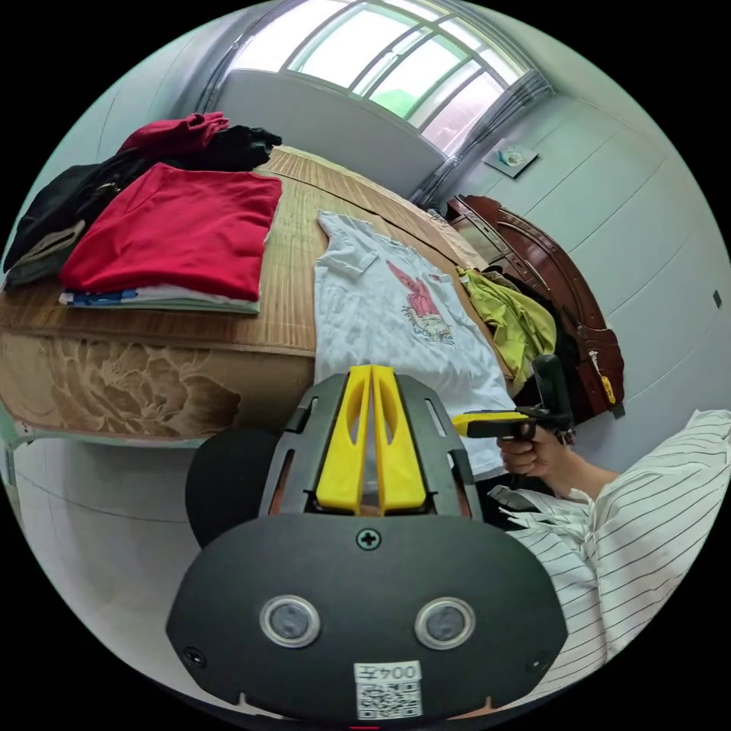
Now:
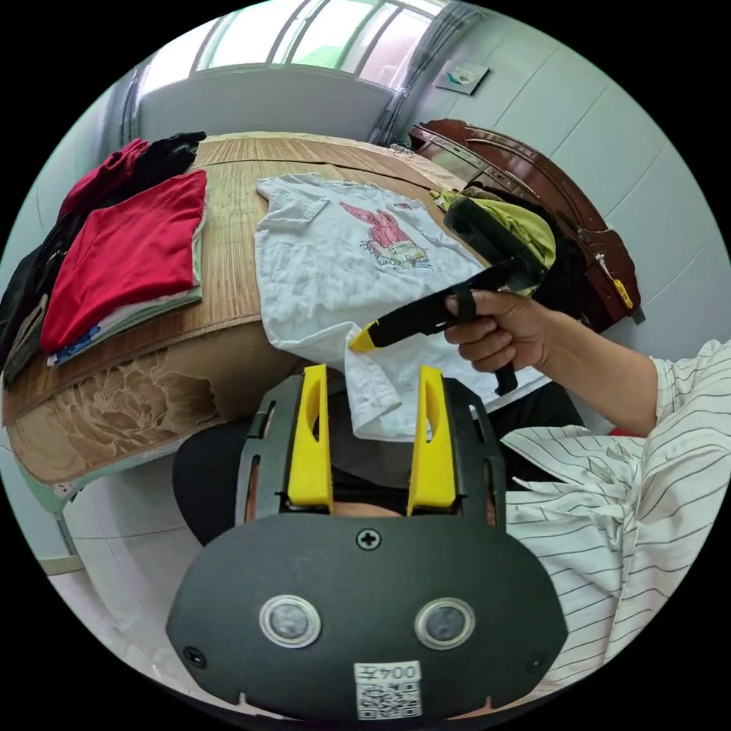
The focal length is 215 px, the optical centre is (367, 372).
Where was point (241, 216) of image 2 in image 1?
[302, 242]
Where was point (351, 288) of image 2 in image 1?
[393, 350]
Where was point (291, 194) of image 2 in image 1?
[349, 238]
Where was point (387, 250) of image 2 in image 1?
[421, 320]
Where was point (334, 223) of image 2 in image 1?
[381, 280]
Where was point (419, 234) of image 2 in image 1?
[446, 309]
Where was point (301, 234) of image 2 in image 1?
[355, 282]
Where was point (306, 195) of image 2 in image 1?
[360, 243]
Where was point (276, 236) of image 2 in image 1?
[334, 277]
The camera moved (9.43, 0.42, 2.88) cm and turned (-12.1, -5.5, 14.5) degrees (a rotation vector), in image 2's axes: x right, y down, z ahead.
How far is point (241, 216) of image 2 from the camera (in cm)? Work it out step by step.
Match in image 1: (302, 242)
Lens distortion: too large to triangulate
Depth by eye ≈ 37.6 cm
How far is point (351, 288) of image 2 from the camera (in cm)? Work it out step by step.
Match in image 1: (393, 350)
Lens distortion: small
Corrected for the turn = (393, 350) rotated by (12.1, 5.5, -14.5) degrees = (403, 293)
Disparity in x = 403 − 351 = 52 px
Pixels from centre = 403 − 367 = 36 px
Depth = (focal length × move right − pixels from centre × move ahead) / disparity = (215 × 9.43 − 36 × 2.88) / 52 = (2027.45 − 103.68) / 52 = 1923.77 / 52 = 37.0 cm
